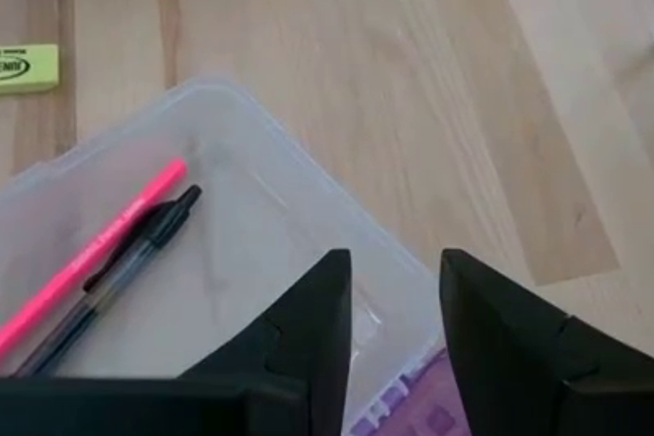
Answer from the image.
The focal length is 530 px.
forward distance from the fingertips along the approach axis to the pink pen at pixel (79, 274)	7.1cm
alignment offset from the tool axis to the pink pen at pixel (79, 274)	10.6cm to the left, 4.4cm down
